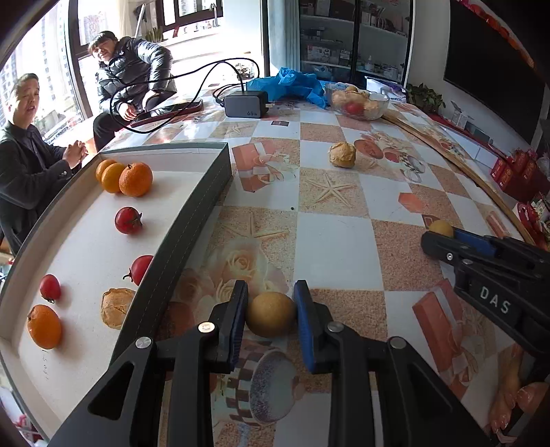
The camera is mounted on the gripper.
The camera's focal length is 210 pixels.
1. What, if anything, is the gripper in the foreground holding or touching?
A small, round, tan fruit.
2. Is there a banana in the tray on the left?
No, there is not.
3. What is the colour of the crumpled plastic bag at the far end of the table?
The crumpled plastic bag is blue.
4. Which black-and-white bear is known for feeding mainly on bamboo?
The giant panda.
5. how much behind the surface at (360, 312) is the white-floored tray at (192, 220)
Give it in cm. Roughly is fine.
2
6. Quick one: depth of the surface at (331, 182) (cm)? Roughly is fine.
20
